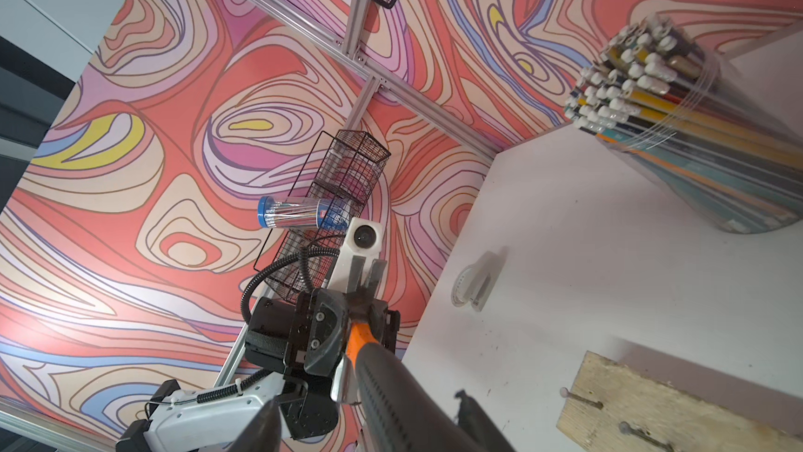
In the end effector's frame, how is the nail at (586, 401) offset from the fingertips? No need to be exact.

Right: 19 centimetres / down: 16 centimetres / forward: 13 centimetres.

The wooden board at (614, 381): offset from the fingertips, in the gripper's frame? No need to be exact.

Right: 22 centimetres / down: 15 centimetres / forward: 14 centimetres.

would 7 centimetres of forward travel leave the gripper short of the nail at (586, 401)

Yes.

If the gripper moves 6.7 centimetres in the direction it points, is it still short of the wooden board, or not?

Yes.

